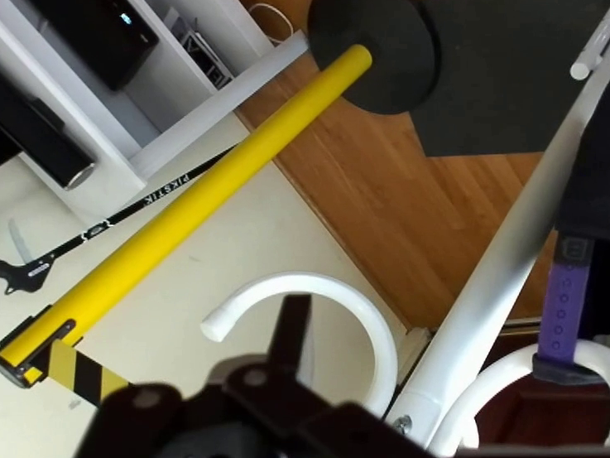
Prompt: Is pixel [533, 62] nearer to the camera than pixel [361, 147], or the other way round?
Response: Pixel [533, 62].

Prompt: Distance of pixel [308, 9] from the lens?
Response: 1.6 metres.

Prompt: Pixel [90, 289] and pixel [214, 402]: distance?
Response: 0.9 metres.

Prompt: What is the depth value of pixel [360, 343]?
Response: 2.1 metres.

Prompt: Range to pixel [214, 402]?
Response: 0.1 metres.

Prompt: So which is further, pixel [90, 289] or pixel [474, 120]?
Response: Pixel [474, 120].

